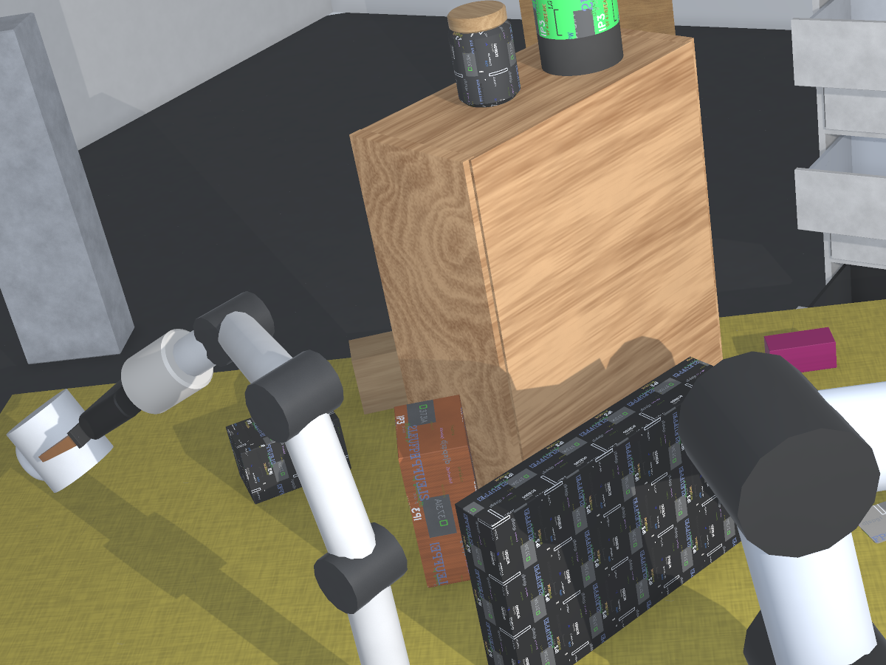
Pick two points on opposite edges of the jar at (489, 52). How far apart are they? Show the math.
Physical size ~ 6.3 cm
Edge pixels: (452, 59), (514, 49)
Size in pixels = sqrt((514 - 452)**2 + (59 - 49)**2) = 63 px
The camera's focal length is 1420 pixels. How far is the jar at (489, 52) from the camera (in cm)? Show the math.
Distance = focal length * physical size / size in pixels = 1420 * 6.3 / 63 = 142.0 cm
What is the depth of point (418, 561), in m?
1.501
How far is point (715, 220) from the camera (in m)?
3.680
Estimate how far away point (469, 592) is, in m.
1.443
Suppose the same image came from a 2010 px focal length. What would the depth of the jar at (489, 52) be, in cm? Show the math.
Distance = focal length * physical size / size in pixels = 2010 * 6.3 / 63 = 201.0 cm
